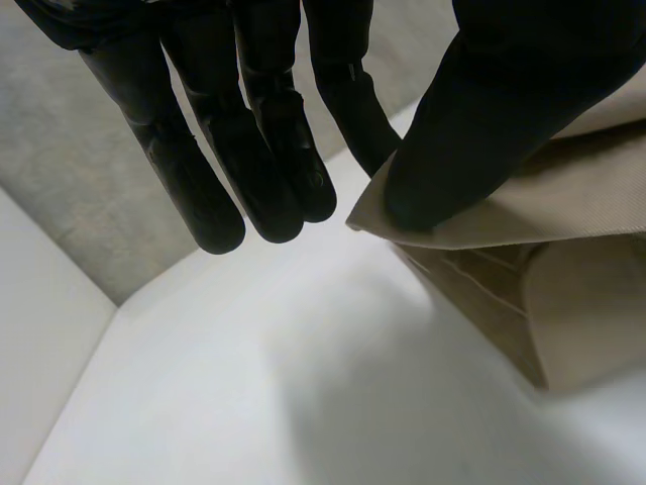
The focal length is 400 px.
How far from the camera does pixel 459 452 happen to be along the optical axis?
0.468 ft

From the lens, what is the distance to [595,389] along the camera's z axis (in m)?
0.136

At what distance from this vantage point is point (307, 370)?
234mm

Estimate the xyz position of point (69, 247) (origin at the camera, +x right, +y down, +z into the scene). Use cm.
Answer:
(-40.4, 0.2, 62.4)

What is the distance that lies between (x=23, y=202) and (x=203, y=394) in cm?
51.3

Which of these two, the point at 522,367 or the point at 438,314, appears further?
the point at 438,314

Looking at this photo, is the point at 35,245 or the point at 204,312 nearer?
the point at 204,312

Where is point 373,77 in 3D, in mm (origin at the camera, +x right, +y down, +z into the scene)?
(83, -281, 659)

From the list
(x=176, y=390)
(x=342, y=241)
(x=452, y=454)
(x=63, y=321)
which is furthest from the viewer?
(x=63, y=321)

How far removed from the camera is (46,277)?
1.775ft

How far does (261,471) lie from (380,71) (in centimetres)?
62.8

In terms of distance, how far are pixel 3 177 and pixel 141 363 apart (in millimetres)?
405

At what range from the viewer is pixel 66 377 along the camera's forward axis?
1.523ft

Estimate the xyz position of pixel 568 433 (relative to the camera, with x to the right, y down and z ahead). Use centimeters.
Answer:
(8.0, 6.2, 12.9)

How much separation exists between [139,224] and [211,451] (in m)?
0.504

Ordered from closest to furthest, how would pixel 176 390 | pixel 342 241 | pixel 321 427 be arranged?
1. pixel 321 427
2. pixel 176 390
3. pixel 342 241

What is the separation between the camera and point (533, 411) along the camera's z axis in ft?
0.461

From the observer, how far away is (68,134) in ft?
1.895

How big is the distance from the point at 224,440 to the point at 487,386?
5.75 inches

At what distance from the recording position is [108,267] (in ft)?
2.125

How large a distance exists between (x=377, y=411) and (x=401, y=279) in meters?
0.101

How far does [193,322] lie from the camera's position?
40.1cm

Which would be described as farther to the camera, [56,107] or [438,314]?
[56,107]
